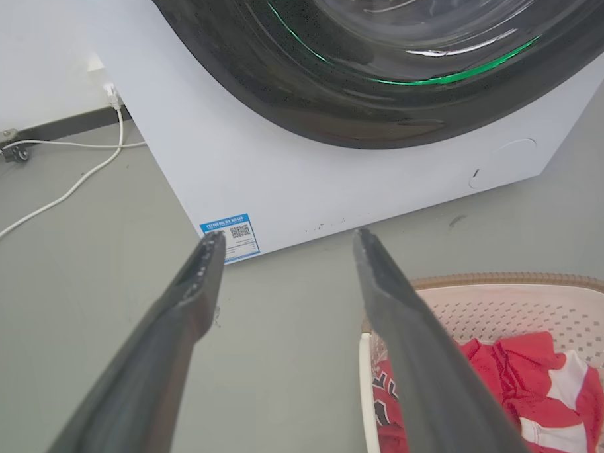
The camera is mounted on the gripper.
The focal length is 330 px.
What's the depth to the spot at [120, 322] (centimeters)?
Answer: I'd estimate 55.1 centimeters.
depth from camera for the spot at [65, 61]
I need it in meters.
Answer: I'd estimate 0.785 meters.
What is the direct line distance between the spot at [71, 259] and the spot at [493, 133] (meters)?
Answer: Best guess: 0.797 meters.
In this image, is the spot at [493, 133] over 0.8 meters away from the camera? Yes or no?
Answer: No
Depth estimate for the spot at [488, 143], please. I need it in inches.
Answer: I'd say 19.2 inches.
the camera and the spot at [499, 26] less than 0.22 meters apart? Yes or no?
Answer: No
